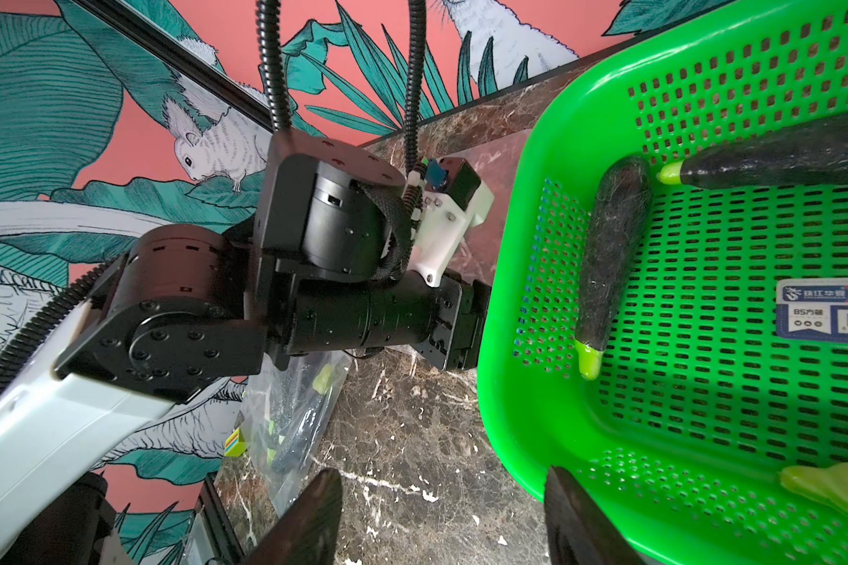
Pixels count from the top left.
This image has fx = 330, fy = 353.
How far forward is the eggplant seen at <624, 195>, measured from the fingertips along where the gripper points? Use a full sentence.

The axial distance from the jaws to the eggplant seen at <624, 195> is 19.0 cm.

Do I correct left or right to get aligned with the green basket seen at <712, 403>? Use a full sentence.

In this image, the green basket sits on the gripper's right.

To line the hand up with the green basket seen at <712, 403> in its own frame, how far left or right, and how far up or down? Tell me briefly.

Go 17.3 cm right and 6.3 cm down.

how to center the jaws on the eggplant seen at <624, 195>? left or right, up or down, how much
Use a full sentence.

In its own frame, the gripper should go toward the eggplant seen at <624, 195> by 13.7 cm right and 4.0 cm up.

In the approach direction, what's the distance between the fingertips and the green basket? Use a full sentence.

In the gripper's forward direction, the gap from the tips to the green basket measures 9.7 cm.

